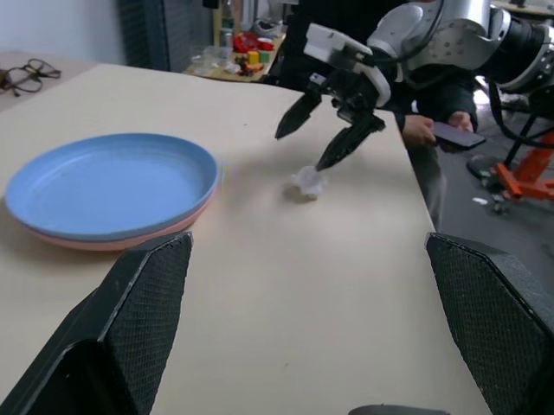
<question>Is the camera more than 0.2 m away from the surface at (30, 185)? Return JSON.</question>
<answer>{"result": true}</answer>
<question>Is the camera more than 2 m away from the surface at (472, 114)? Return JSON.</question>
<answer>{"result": false}</answer>
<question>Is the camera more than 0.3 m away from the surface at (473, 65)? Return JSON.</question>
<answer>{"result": true}</answer>
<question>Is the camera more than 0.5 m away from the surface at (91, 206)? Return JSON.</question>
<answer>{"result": false}</answer>
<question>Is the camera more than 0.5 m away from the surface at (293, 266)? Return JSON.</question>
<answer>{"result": false}</answer>
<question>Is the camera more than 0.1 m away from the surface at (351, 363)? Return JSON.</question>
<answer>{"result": true}</answer>
